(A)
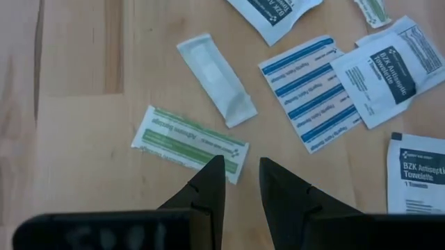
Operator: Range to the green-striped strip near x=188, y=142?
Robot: 12.5 cm
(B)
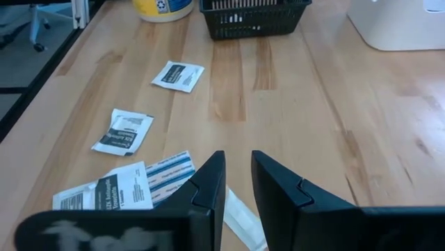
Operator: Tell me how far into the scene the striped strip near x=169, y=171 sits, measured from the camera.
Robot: 21.7 cm
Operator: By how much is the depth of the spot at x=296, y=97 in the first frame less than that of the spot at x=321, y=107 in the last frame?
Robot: 11.9 cm
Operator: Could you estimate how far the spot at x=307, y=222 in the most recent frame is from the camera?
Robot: 5.6 cm
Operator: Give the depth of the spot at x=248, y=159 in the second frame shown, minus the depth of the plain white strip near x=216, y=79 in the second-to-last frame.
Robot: 8.7 cm
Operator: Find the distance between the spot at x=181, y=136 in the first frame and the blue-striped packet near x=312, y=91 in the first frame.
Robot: 8.6 cm
